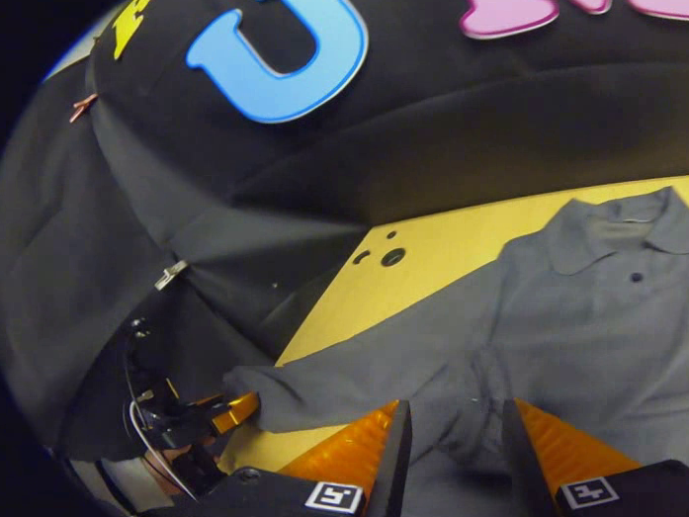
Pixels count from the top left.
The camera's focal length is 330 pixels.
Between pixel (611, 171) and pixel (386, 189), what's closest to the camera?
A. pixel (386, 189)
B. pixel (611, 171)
B
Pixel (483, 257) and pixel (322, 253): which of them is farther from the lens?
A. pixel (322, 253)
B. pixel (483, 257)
A
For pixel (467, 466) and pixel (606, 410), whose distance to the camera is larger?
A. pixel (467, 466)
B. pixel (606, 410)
A
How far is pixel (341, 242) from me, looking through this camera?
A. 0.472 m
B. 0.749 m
B
